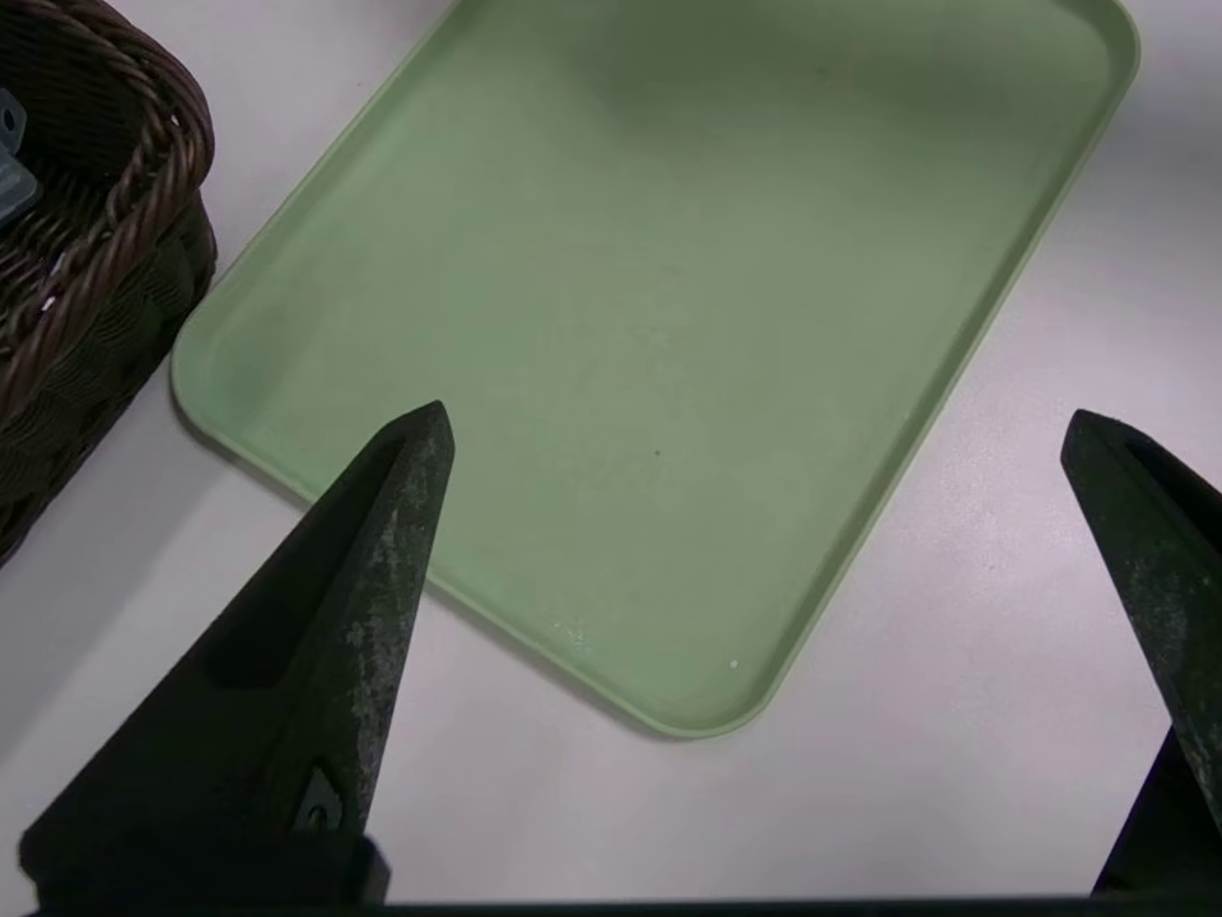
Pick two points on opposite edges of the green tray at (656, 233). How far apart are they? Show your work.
True size: about 27.2 cm
Edges: (393, 76), (943, 400)
Size in the image = sqrt((943 - 393)^2 + (400 - 76)^2) = 638 px
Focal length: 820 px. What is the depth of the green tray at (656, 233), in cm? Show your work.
Distance from the camera = focal length * true size / size in the image = 820 * 27.2 / 638 = 35.0 cm
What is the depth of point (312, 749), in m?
0.07
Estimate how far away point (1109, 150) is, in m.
0.37
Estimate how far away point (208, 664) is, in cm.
7.5
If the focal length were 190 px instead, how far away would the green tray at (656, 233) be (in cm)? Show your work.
Distance from the camera = focal length * true size / size in the image = 190 * 27.2 / 638 = 8.1 cm
